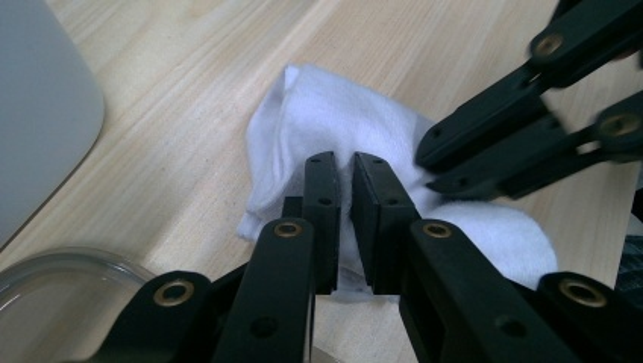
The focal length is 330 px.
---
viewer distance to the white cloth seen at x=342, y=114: 0.096 metres
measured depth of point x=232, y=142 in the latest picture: 0.145 metres
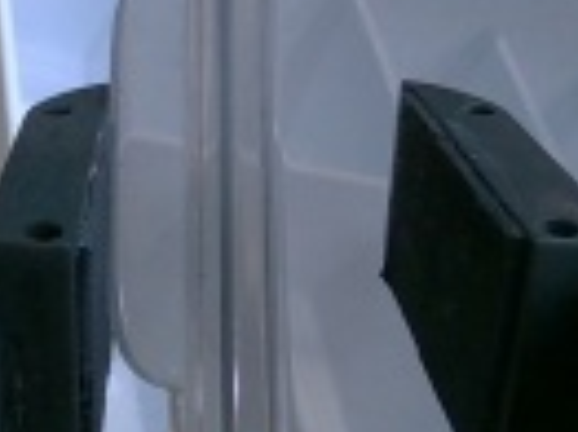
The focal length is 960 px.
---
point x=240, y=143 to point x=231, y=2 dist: 0.015 metres
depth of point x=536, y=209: 0.081 metres
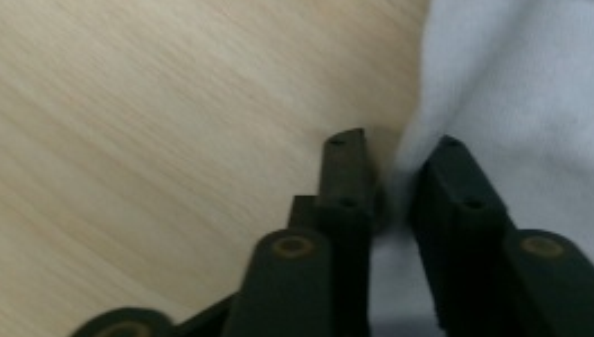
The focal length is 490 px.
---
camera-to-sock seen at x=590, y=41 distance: 0.079 metres
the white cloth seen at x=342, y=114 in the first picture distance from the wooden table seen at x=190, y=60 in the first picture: 0.097 metres
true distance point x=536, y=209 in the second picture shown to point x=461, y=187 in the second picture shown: 0.008 metres
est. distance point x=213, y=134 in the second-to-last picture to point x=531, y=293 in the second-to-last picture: 0.037 metres
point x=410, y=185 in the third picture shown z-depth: 0.091 metres
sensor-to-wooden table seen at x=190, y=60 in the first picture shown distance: 0.155 metres
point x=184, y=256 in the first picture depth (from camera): 0.127 metres
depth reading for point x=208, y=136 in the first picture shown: 0.144 metres
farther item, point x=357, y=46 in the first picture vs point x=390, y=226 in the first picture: Point x=357, y=46 in the first picture
